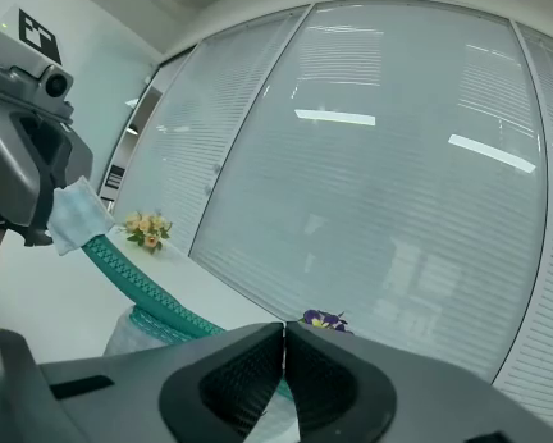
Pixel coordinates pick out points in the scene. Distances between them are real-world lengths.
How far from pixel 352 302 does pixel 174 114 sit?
1399 millimetres

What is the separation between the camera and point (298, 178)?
596 mm

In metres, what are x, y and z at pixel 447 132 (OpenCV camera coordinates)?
(0.479, -0.259, 0.408)

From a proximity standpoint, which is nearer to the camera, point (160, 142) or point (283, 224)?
point (283, 224)

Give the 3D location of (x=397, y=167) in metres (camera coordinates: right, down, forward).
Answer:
(0.330, -0.152, 0.465)

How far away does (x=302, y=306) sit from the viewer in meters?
0.513

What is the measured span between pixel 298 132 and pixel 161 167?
814 millimetres

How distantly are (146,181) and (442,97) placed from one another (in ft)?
4.773

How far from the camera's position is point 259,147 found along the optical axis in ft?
2.271

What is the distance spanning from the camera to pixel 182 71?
1270 mm

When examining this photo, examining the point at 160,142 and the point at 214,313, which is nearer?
the point at 214,313

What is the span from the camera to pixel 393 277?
42.3cm

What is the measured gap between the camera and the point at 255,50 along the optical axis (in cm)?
87.5

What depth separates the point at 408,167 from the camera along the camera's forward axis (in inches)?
17.73

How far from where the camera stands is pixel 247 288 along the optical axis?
60.2cm

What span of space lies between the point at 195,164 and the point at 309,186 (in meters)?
0.567

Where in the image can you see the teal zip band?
(132, 282)

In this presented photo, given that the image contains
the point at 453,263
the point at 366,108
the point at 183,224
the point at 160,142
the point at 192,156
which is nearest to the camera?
the point at 453,263
